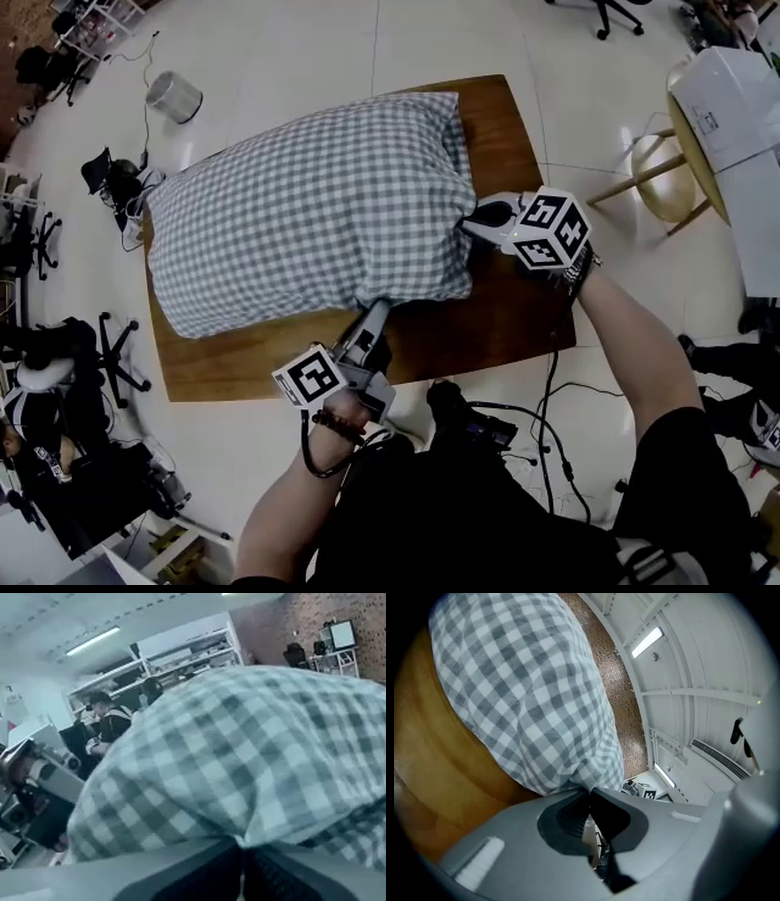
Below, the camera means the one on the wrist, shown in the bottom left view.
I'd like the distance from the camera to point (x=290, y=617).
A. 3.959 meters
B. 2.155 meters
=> A. 3.959 meters
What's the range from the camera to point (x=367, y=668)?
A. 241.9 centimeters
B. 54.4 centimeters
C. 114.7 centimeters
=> A. 241.9 centimeters
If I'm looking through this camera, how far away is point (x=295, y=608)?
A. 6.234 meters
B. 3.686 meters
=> B. 3.686 meters
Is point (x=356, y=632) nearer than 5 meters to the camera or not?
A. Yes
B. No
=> A. Yes
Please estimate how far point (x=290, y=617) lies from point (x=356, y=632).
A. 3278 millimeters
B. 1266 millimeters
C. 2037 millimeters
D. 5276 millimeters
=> C. 2037 millimeters
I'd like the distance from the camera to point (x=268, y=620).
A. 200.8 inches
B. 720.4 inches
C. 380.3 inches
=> A. 200.8 inches
